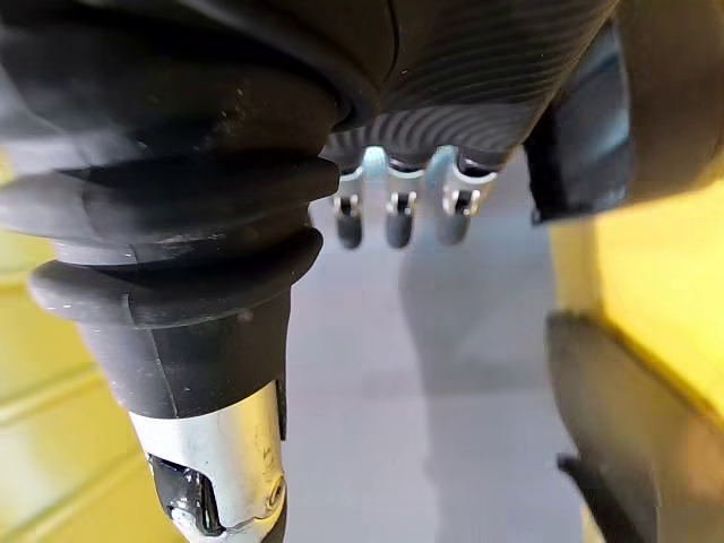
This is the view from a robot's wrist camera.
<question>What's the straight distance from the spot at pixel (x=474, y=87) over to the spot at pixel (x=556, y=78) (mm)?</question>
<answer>20 millimeters</answer>
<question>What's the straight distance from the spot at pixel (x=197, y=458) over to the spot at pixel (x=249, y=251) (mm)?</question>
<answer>58 millimeters</answer>
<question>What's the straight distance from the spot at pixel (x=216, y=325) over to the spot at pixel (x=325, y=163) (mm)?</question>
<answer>41 millimeters</answer>
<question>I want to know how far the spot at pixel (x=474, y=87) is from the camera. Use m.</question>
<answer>0.079 meters</answer>
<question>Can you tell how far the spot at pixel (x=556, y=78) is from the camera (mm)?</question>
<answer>80 millimeters</answer>
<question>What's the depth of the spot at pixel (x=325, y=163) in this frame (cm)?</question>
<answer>7.0 centimeters</answer>
